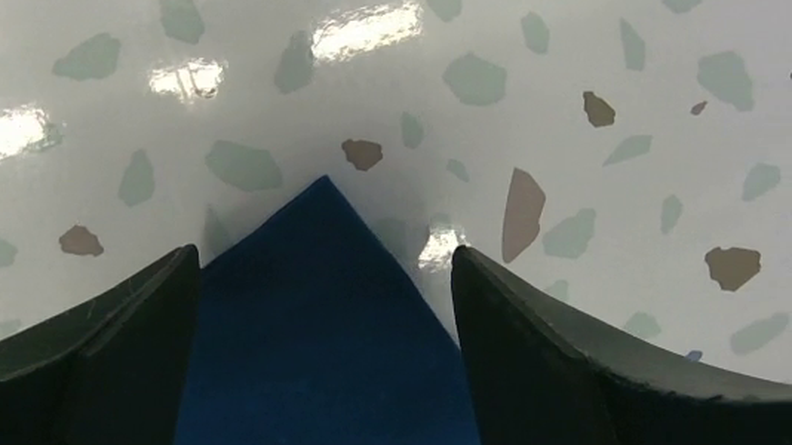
distance gripper fingertips→the navy cloth at (328, 426) (centimeters)? Roughly is fine.
6 cm
